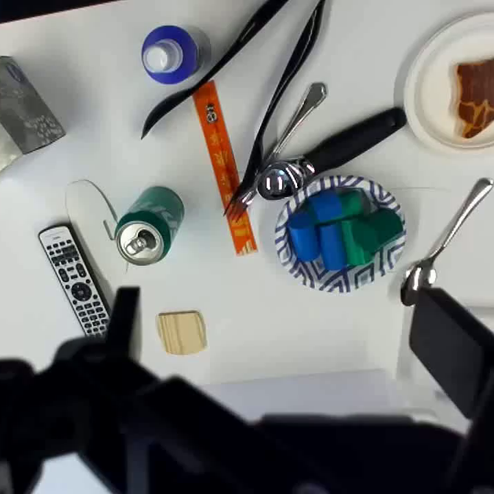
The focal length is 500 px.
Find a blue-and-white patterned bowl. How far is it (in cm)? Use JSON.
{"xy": [335, 279], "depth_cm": 63.3}
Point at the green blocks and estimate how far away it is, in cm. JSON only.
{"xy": [361, 240], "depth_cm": 57.6}
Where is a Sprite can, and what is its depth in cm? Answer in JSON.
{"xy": [154, 218], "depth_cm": 55.4}
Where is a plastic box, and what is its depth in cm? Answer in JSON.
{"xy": [314, 393], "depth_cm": 71.0}
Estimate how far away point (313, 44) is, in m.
0.56
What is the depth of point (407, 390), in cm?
69.6
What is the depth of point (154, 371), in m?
0.77
